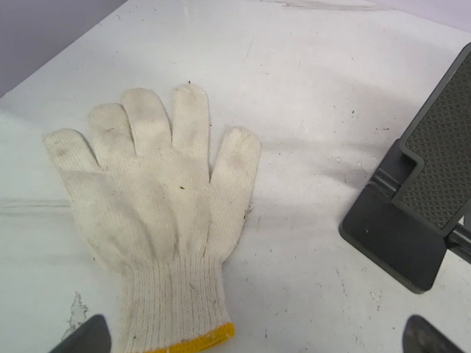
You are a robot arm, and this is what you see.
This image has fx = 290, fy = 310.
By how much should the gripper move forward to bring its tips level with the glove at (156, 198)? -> 11.7 centimetres
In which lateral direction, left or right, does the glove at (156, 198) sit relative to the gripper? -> left
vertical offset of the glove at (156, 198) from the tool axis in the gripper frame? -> 2.6 centimetres down
